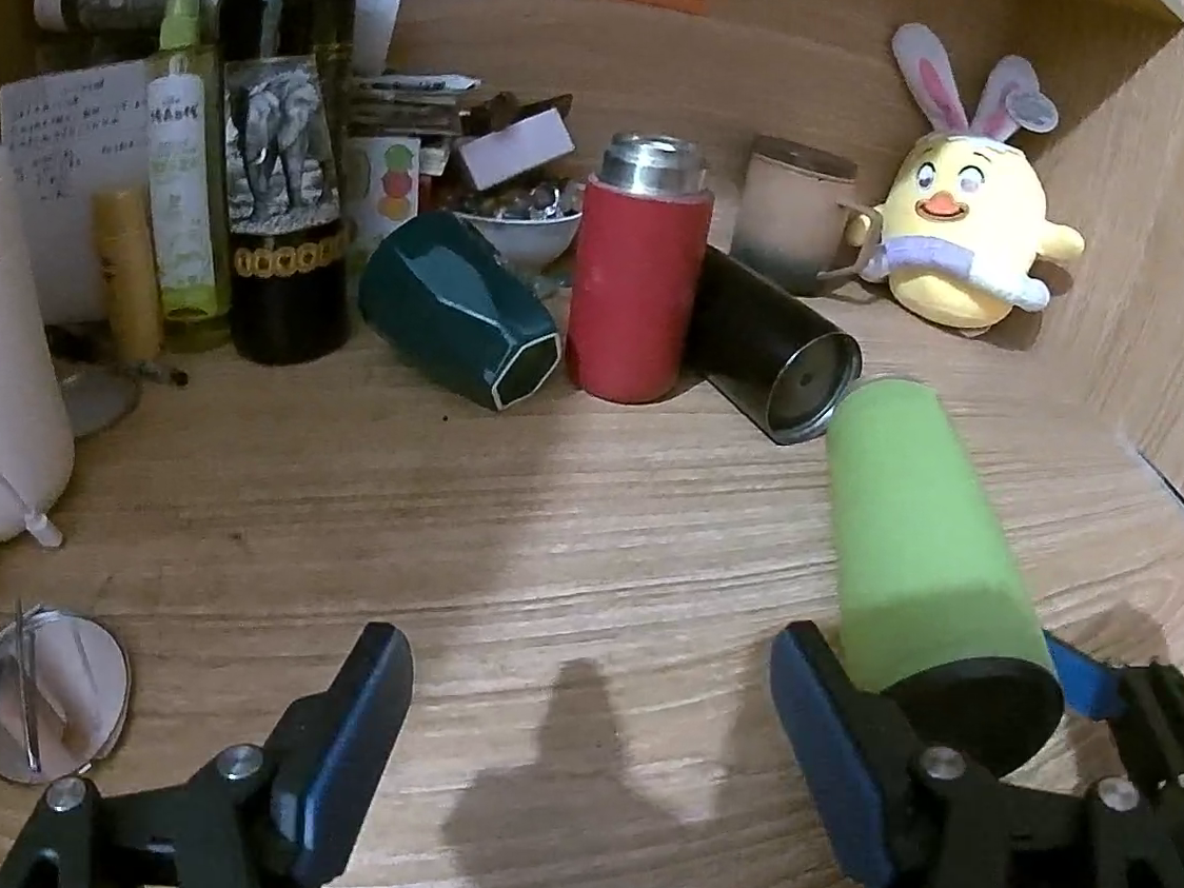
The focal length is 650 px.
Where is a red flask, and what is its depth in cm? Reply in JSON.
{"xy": [643, 236], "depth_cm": 27.1}
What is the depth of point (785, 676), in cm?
11.0
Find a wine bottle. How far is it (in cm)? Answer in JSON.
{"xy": [285, 7], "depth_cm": 21.1}
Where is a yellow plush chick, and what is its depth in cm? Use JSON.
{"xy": [964, 189], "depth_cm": 43.0}
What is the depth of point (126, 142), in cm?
24.4
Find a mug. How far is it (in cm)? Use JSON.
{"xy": [794, 222], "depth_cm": 45.7}
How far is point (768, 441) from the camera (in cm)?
31.8
